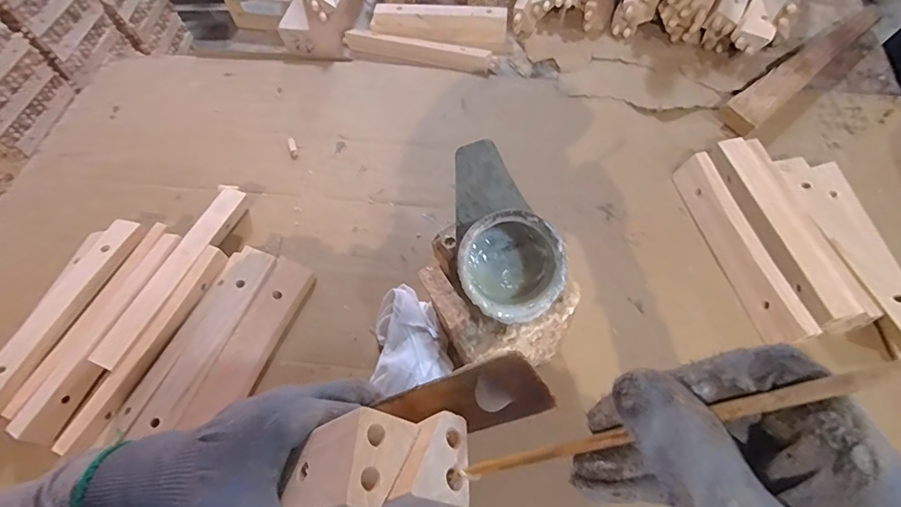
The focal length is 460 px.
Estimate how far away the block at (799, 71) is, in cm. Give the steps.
Endpoints: (722, 123), (879, 17)
Actual span: about 27.9 cm
Span in the image = sqrt((879 - 722)^2 + (123 - 17)^2) = 189 px
Distance from the camera = focal length * actual span / span in the image = 460 * 27.9 / 189 = 67.9 cm
